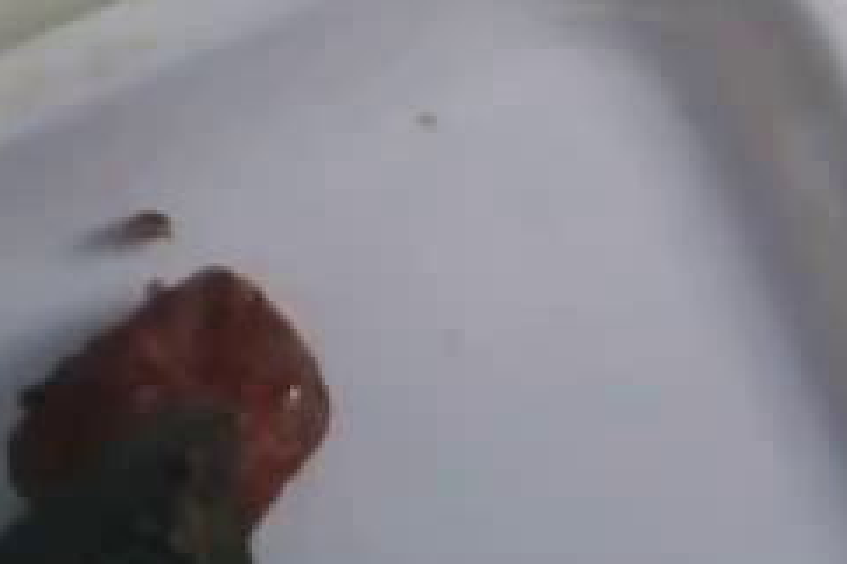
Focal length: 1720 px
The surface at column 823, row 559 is 0 cm above the work surface.
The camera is 16 cm above the work surface.
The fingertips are 5 cm off the work surface.
